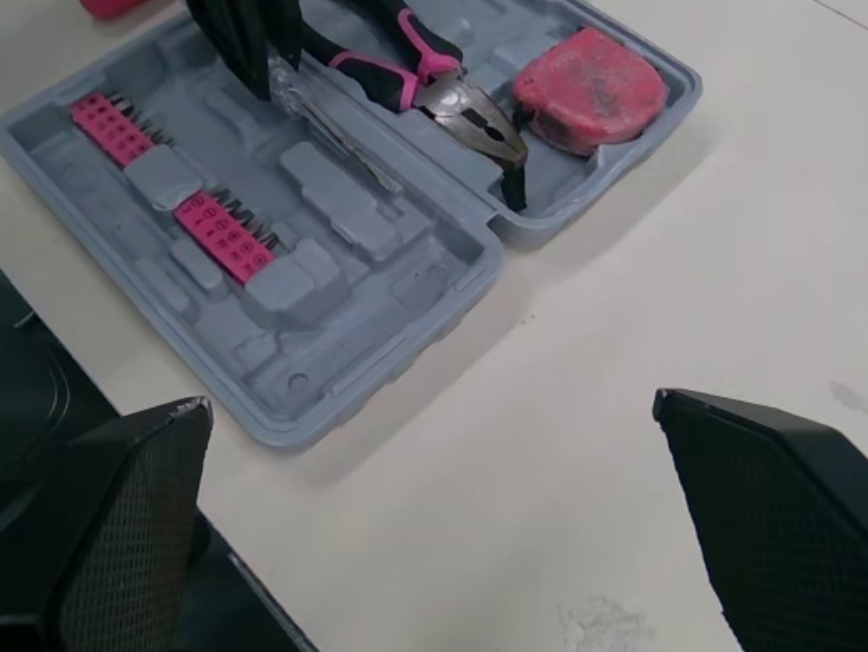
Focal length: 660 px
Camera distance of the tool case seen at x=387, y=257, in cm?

27.0 centimeters.

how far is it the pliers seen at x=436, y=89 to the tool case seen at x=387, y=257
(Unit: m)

0.092 meters.

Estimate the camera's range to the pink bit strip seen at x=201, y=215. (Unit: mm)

272 millimeters.

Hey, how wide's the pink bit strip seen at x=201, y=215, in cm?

1.7 centimeters.

